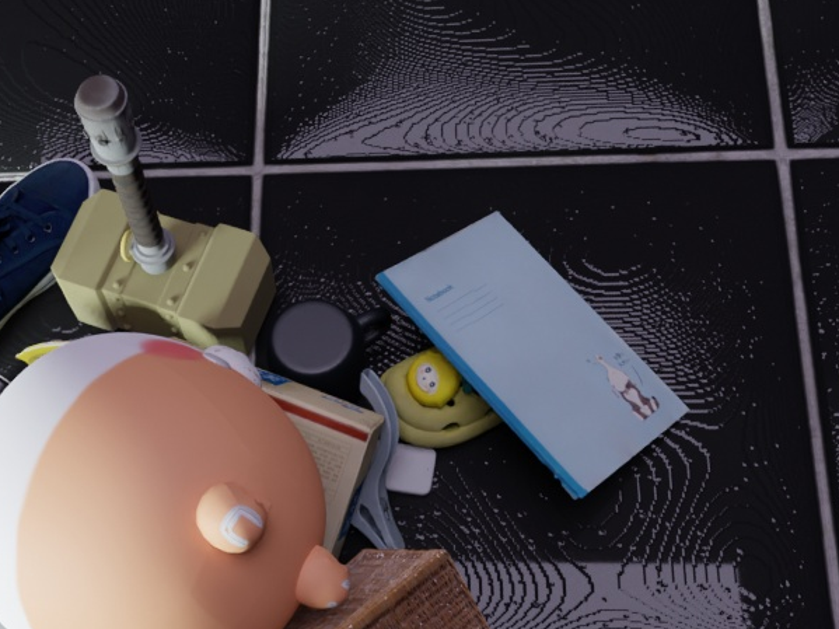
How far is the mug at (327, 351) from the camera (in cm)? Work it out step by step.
Edge pixels: (268, 327), (365, 364)
True size ≈ 9.3 cm
Size in the image = sqrt((365 - 268)^2 + (364 - 327)^2) = 104 px
Focal length ≈ 1290 px
Depth = focal length * true size / size in the image = 1290 * 9.3 / 104 = 115.4 cm
